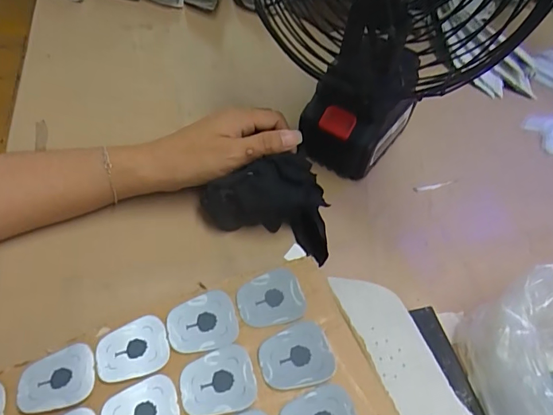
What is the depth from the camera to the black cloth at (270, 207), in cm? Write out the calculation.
Edges: (200, 205), (329, 205)
Real size parallel to the image plane ≈ 10.3 cm
Apparent size = 329 - 200 = 129 px
Focal length ≈ 440 px
Depth = focal length * real size / apparent size = 440 * 10.3 / 129 = 35.1 cm
